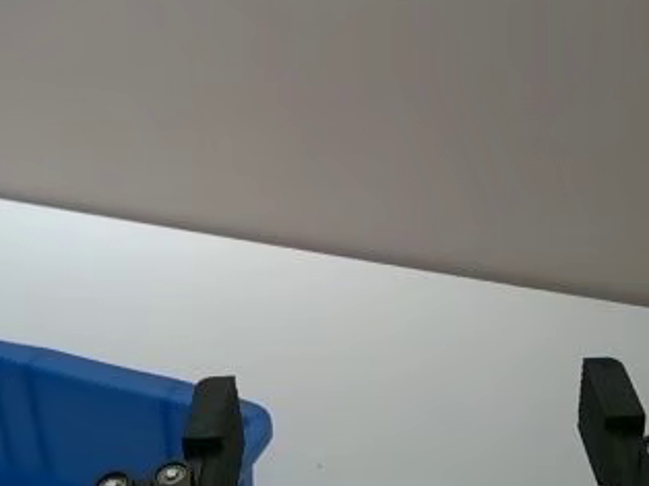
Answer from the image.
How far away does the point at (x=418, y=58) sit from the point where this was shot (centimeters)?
54.1
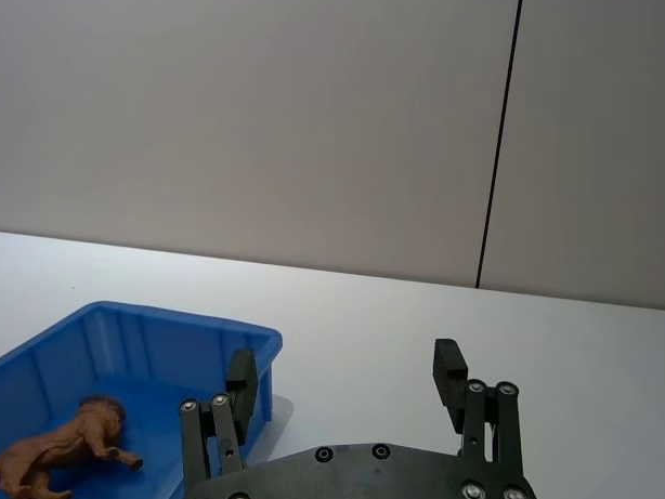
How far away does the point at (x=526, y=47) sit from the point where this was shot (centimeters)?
45.1
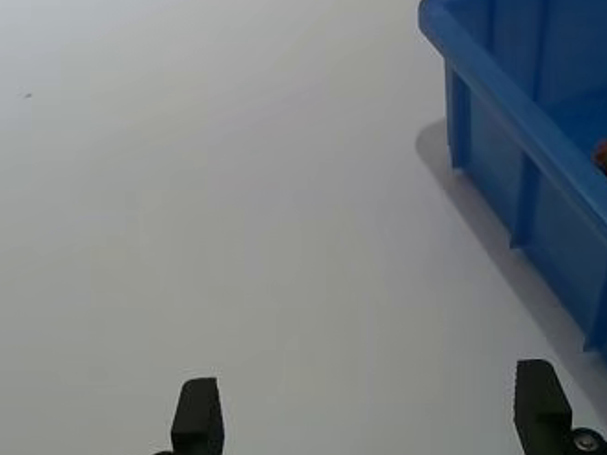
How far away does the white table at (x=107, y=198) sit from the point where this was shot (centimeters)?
29.7
